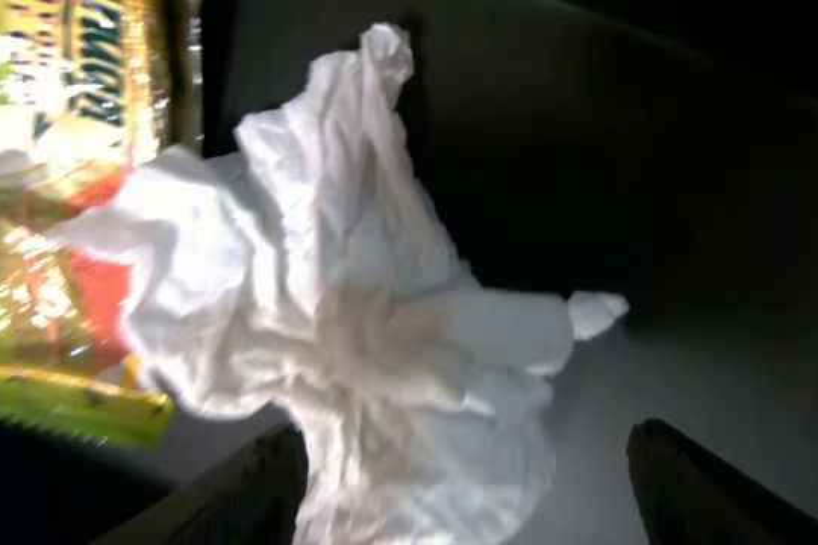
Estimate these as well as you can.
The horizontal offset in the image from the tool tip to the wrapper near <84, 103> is 83 millimeters to the left.
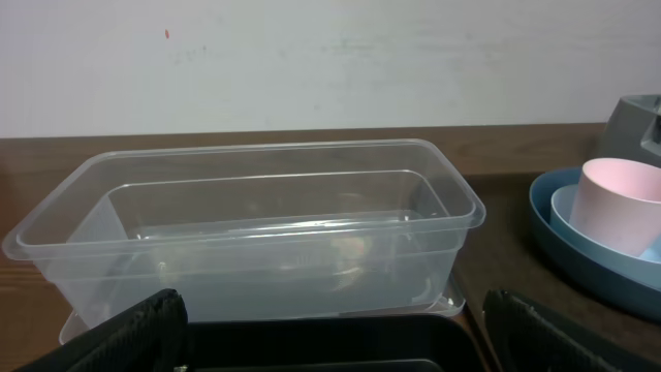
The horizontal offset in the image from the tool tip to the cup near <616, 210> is 235 millimeters to the right.
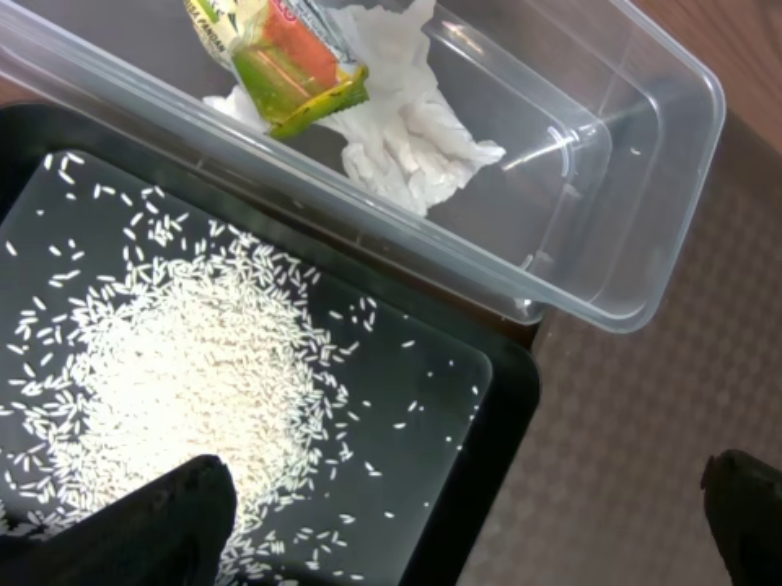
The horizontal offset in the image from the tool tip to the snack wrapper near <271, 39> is 81 millimeters to the left.
